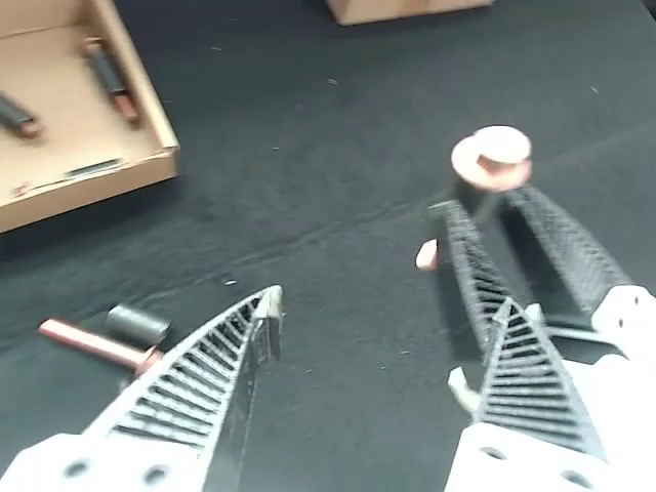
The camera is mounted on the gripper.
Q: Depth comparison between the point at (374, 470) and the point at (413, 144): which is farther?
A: the point at (413, 144)
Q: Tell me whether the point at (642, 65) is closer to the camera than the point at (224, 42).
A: no
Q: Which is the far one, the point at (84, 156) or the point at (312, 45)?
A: the point at (312, 45)
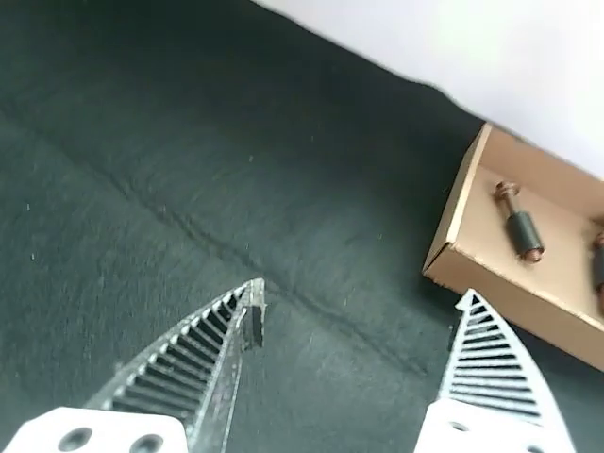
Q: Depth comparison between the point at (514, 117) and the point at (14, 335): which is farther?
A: the point at (514, 117)
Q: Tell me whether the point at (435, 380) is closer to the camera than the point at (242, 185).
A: yes
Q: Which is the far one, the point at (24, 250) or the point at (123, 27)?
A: the point at (123, 27)
